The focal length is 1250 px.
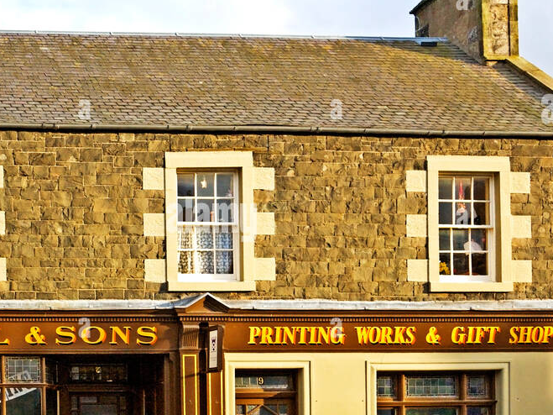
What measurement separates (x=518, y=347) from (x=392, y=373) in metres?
1.98

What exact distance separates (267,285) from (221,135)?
236 cm

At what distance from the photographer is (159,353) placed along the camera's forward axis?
18238 millimetres

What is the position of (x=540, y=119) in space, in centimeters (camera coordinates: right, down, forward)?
(424, -140, 2037)

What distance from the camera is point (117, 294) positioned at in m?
18.3

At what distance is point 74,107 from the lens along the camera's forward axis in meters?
19.0

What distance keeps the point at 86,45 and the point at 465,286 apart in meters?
7.55

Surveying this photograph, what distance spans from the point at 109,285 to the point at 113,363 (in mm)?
1610

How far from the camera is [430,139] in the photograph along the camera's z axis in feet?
64.0

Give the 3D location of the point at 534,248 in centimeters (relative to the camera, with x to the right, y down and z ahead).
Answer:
(400, 64, 1966)

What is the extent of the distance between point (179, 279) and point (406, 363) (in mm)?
3686

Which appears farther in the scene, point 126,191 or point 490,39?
point 490,39

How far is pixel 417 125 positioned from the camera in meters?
19.6

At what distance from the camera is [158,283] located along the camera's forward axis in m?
18.4

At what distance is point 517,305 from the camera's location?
19.3 meters

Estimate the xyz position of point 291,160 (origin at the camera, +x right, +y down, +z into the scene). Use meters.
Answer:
(0.23, -0.72, 19.08)

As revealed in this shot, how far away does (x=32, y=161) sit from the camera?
1829 cm

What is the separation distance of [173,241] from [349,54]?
5577mm

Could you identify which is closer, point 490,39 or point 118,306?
point 118,306

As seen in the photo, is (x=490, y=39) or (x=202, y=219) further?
(x=490, y=39)

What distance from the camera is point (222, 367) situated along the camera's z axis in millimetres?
18107
